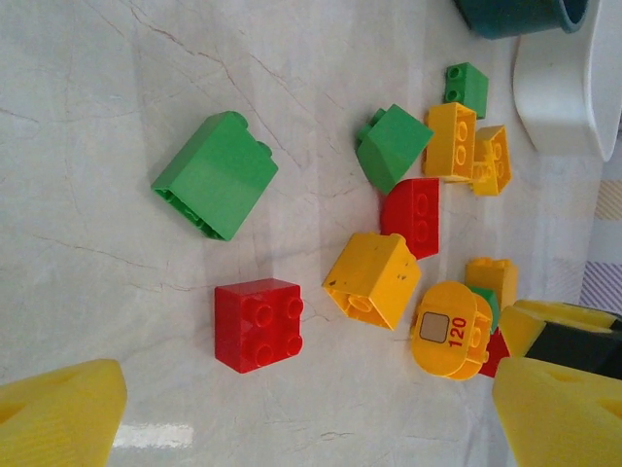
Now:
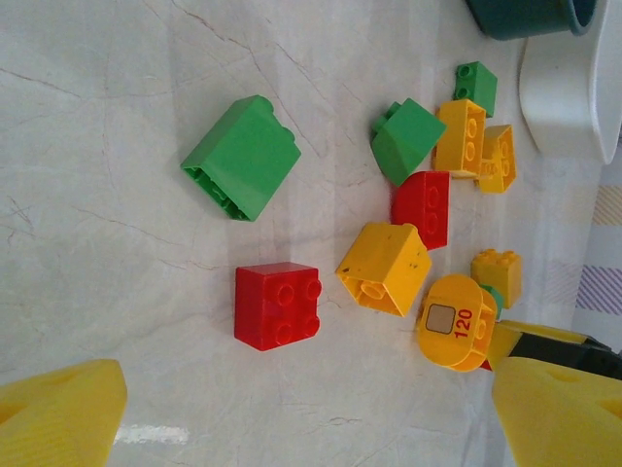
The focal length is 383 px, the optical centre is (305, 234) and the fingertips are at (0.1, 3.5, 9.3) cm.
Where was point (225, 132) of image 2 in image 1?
[195, 151]
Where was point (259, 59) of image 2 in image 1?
[232, 72]
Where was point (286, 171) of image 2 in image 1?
[262, 188]
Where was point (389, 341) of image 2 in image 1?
[381, 352]
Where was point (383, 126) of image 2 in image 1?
[367, 135]
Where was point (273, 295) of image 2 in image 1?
[251, 316]
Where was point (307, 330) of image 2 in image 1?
[289, 349]
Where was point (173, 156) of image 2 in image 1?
[143, 177]
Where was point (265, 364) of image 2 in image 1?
[249, 383]
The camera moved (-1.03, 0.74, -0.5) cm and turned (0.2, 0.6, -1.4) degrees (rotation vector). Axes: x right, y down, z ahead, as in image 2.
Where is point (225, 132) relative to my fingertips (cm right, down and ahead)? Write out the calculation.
Same point in image 1: (195, 151)
Lens distortion: small
With the camera's turn undone = (195, 151) rotated by (-0.2, -0.6, 1.4) degrees = (193, 149)
Parallax in x = 193 - 225 = -32 px
Pixels from centre = 193 - 305 = -112 px
Depth = (focal length * move right - pixels from centre * move ahead) / parallax = (383 * (-1.03) - (-112) * (-0.5)) / (-32) = (-394.49 - 56) / (-32) = -450.49 / (-32) = 14.1 cm
Right of the camera = (x - centre x) * depth / focal length = (225 - 305) * 14.1 / 383 = -2.9 cm
Down from the camera = (y - centre y) * depth / focal length = (132 - 234) * 14.1 / 383 = -3.8 cm
Offset = (right, down, depth) - fingertips = (-2.9, -3.8, 14.1) - (0.1, 3.5, 9.3) = (-3.0, -7.3, 4.8) cm
Between the fingers? no
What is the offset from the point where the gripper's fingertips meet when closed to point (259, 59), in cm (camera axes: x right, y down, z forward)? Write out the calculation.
Same point in image 1: (232, 72)
Lens distortion: small
With the camera's turn undone = (232, 72) rotated by (-0.2, -0.6, 1.4) degrees = (232, 71)
Parallax in x = 232 - 259 = -27 px
Pixels from centre = 232 - 305 = -73 px
Depth = (focal length * move right - pixels from centre * move ahead) / parallax = (383 * (-1.03) - (-73) * (-0.5)) / (-27) = (-394.49 - 36.5) / (-27) = -430.99 / (-27) = 16.0 cm
Right of the camera = (x - centre x) * depth / focal length = (259 - 305) * 16.0 / 383 = -1.9 cm
Down from the camera = (y - centre y) * depth / focal length = (59 - 234) * 16.0 / 383 = -7.3 cm
Offset = (right, down, depth) - fingertips = (-1.9, -7.3, 16.0) - (0.1, 3.5, 9.3) = (-2.0, -10.8, 6.7) cm
Between the fingers? no
